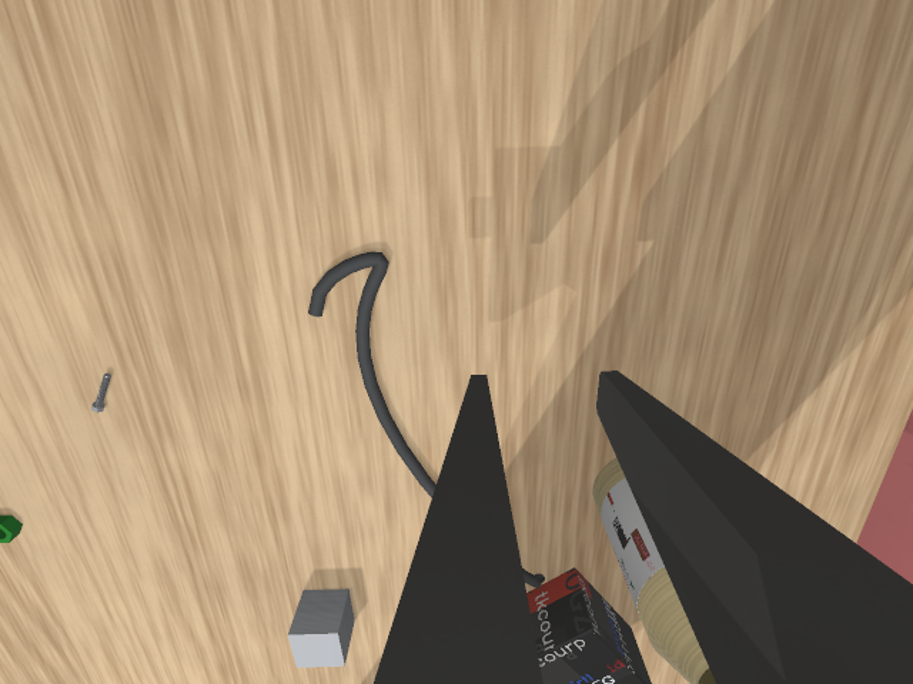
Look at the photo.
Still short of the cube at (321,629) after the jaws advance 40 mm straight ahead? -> No
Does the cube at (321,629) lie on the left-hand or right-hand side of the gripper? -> Left
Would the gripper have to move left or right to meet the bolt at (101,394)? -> Left
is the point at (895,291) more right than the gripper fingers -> Yes
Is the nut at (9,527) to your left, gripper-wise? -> Yes
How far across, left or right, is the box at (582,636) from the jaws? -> 1.3 in to the right
